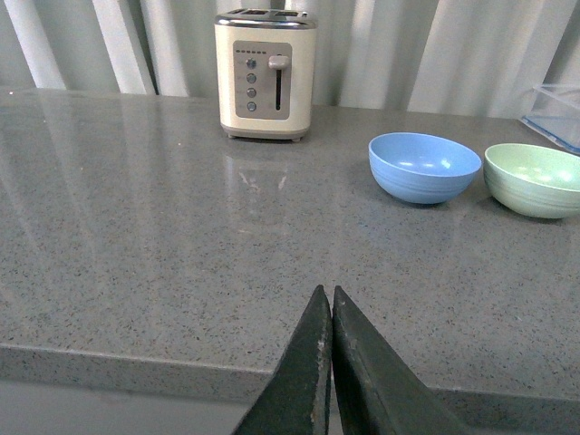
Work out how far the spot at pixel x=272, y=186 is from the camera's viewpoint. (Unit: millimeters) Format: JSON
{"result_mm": 470}

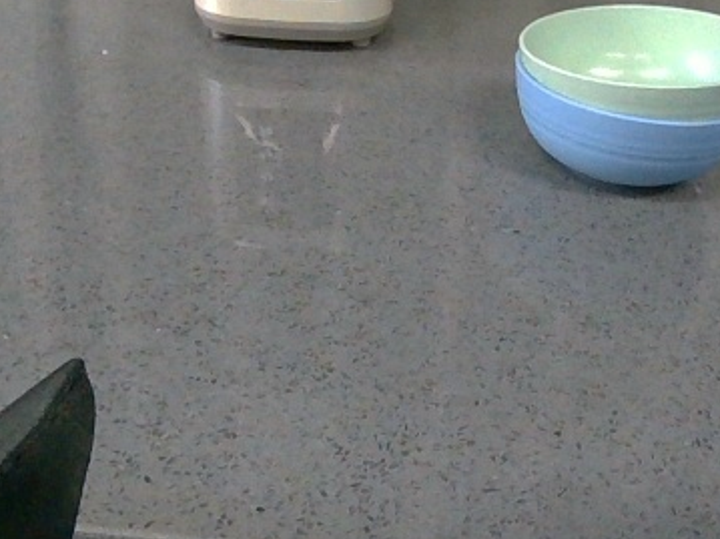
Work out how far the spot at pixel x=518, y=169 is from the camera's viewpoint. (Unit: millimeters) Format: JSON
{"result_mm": 450}

